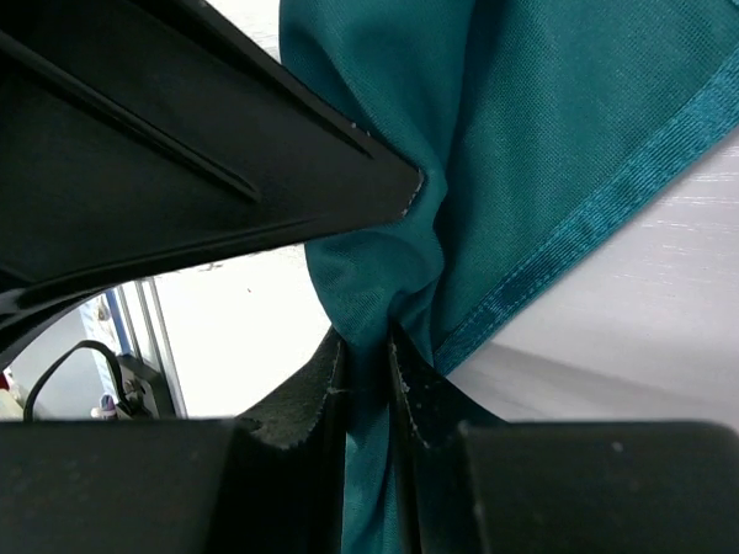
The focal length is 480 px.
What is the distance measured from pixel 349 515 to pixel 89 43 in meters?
0.135

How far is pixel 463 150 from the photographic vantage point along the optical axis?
0.120 meters

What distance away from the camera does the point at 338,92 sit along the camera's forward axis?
0.103 meters

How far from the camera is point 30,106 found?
75 mm

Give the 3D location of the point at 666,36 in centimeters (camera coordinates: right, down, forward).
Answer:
(5.4, -4.3, 8.5)

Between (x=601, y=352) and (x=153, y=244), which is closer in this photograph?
(x=153, y=244)

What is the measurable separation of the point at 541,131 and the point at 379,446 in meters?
0.094

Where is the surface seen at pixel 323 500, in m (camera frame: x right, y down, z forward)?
(-0.007, 0.032, 0.070)

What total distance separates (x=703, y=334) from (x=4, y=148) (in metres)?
0.132

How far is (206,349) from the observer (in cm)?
25.4

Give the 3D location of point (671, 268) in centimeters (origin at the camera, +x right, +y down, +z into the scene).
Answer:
(6.2, -0.2, 9.8)

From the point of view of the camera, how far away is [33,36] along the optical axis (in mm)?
74

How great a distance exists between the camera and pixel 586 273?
0.359 ft

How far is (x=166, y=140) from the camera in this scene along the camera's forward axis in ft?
0.261

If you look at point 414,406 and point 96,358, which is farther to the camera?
point 96,358

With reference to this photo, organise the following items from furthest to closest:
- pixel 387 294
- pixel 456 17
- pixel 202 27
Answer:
1. pixel 387 294
2. pixel 456 17
3. pixel 202 27

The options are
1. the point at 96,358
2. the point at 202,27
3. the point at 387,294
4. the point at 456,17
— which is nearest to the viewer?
the point at 202,27

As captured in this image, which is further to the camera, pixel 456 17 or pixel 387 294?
pixel 387 294

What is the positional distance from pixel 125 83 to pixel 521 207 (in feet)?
0.279

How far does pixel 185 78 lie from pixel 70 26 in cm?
1.8

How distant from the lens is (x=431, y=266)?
12.3cm

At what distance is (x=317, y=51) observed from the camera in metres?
0.100

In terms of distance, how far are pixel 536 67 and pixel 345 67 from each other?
0.041 metres
